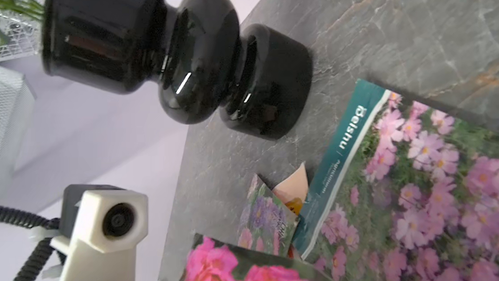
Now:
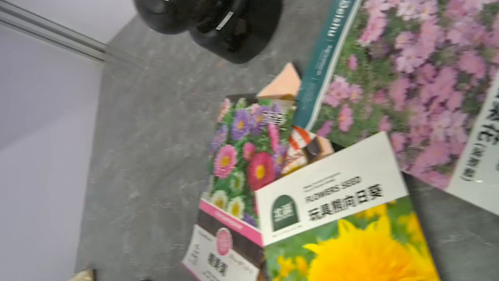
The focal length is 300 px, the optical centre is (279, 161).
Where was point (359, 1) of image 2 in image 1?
[373, 114]
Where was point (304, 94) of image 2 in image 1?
[307, 210]
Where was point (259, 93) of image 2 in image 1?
[276, 185]
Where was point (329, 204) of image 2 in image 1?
out of view
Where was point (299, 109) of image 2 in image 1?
[300, 228]
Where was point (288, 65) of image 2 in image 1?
[303, 164]
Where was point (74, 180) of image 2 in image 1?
[167, 195]
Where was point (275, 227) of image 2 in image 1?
out of view
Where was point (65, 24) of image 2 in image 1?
hidden
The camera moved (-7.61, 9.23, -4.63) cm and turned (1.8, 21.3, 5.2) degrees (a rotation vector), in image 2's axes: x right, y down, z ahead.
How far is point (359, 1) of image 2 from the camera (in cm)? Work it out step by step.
Same point in image 1: (373, 114)
Lens distortion: small, but non-square pixels can throw off triangulation
Depth ≈ 23.0 cm
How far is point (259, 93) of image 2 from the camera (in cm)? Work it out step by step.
Same point in image 1: (276, 185)
Lens distortion: small, but non-square pixels can throw off triangulation
Depth ≈ 28.9 cm
